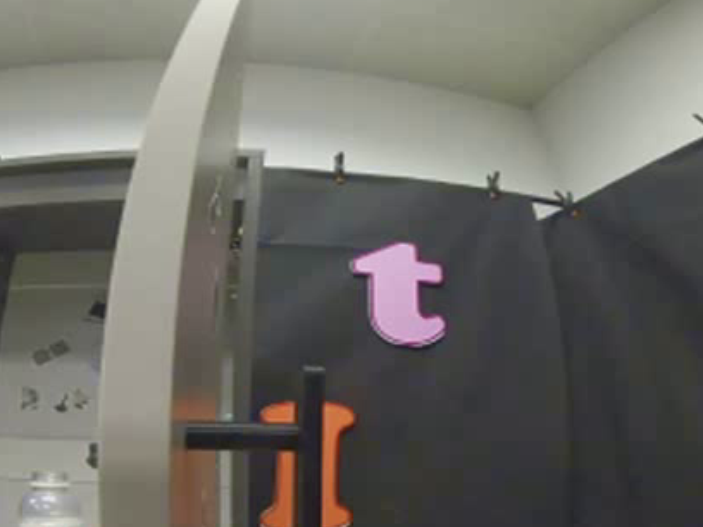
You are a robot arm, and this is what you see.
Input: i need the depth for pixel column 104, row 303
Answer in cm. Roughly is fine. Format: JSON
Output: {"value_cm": 80}
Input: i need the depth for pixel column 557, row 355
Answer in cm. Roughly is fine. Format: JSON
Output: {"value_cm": 106}
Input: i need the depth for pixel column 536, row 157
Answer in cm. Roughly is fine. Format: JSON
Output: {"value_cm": 197}
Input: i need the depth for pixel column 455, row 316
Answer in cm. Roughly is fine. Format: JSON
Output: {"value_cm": 104}
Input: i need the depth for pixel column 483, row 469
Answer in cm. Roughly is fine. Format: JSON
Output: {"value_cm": 91}
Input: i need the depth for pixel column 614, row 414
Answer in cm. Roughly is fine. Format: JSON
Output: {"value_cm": 97}
